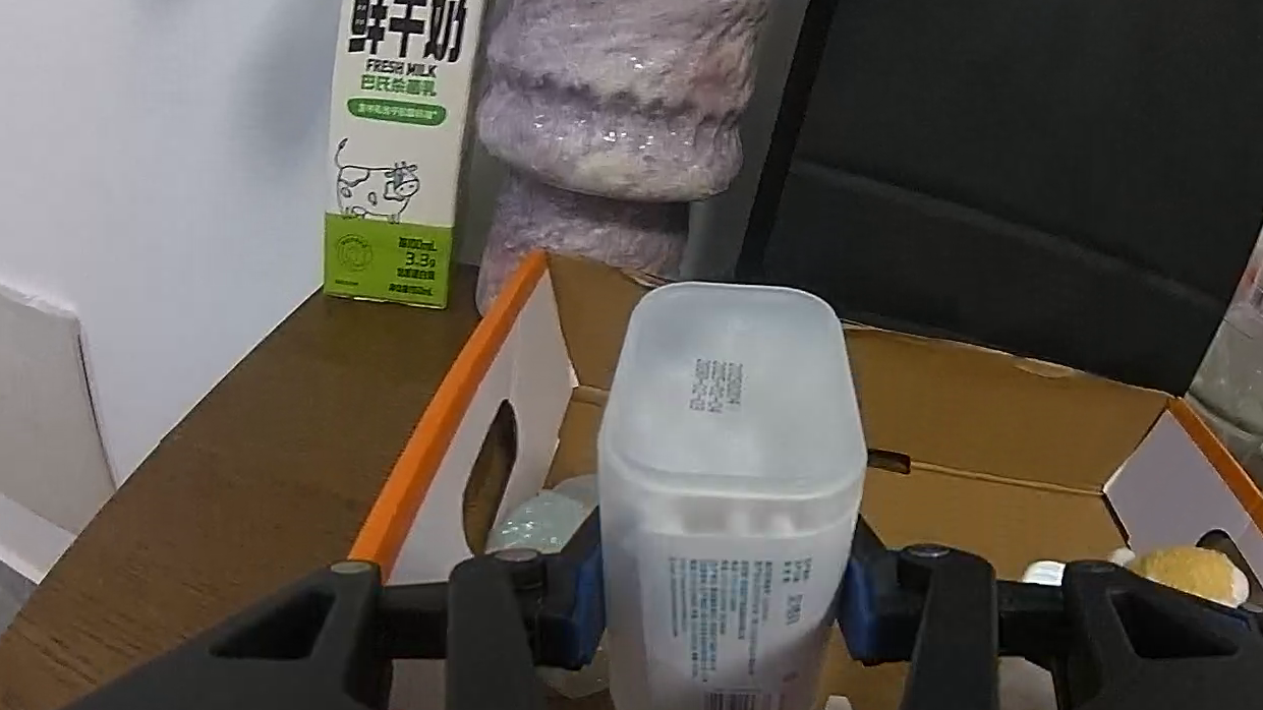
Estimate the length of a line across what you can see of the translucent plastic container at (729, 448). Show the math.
True size: about 3.8 cm
Edge pixels: (600, 504), (859, 504)
Apparent size = 859 - 600 = 259 px
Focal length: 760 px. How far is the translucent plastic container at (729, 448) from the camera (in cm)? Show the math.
Distance = focal length * true size / apparent size = 760 * 3.8 / 259 = 11.2 cm
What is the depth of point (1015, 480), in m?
0.375
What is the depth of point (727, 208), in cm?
44.0
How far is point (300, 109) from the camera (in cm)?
44.2
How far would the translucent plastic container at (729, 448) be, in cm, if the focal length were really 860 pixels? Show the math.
Distance = focal length * true size / apparent size = 860 * 3.8 / 259 = 12.6 cm
